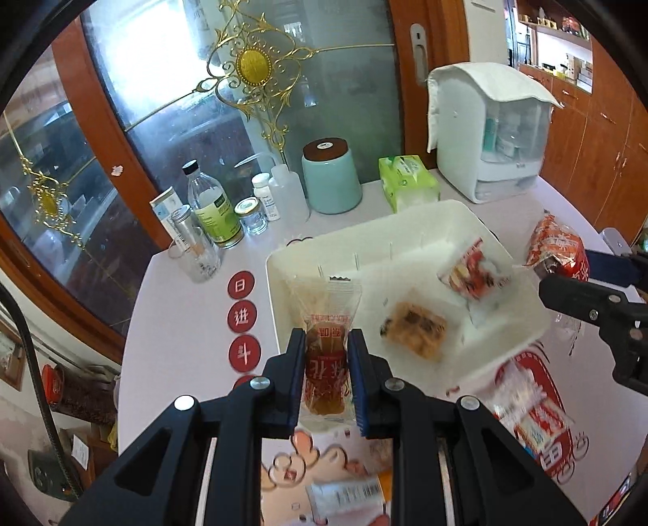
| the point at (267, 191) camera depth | 47.5 centimeters |
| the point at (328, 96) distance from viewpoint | 42.5 centimeters |
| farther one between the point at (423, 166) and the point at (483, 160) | The point at (423, 166) |
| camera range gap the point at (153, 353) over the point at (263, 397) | 30.6 centimeters |
